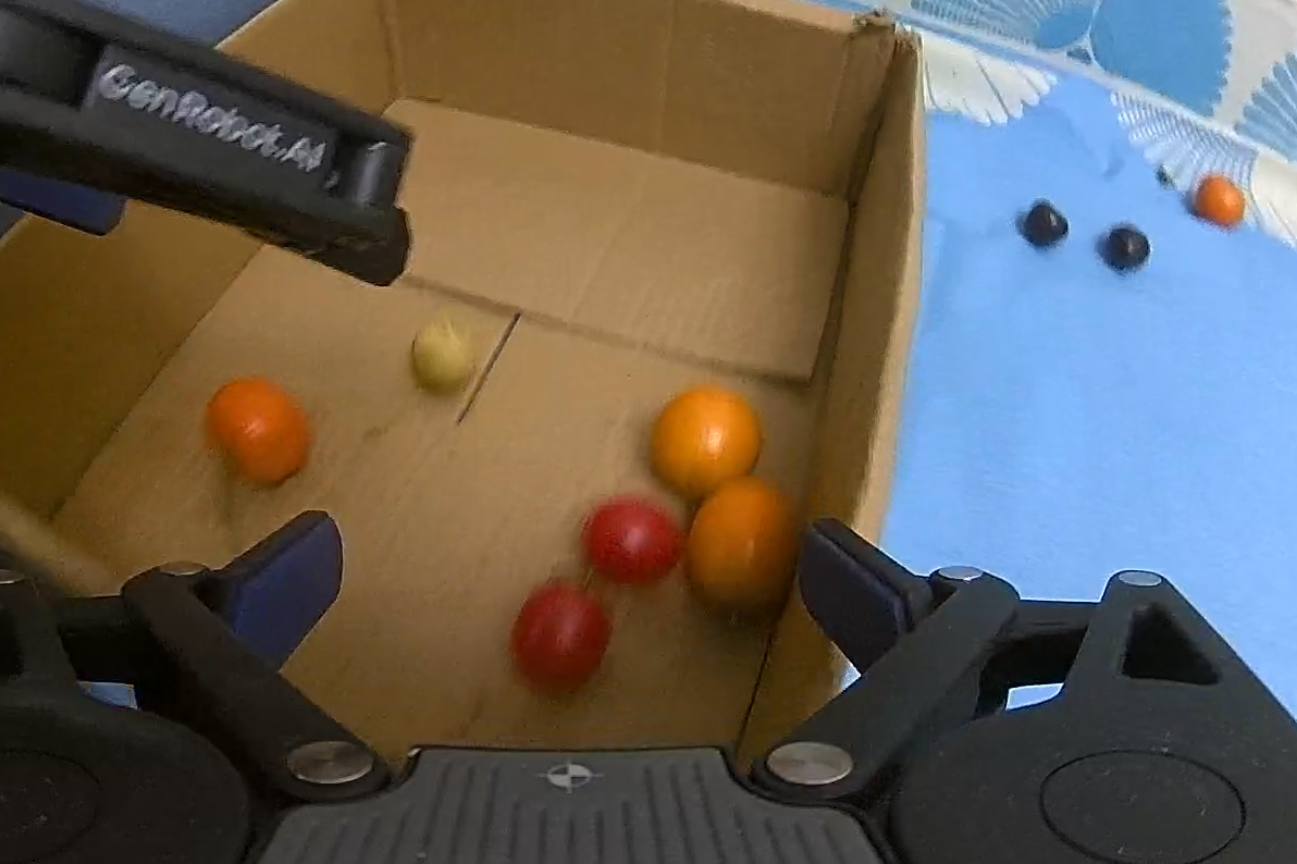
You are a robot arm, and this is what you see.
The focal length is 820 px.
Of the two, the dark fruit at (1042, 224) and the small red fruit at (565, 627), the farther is the dark fruit.
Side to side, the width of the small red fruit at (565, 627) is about 0.03 m.
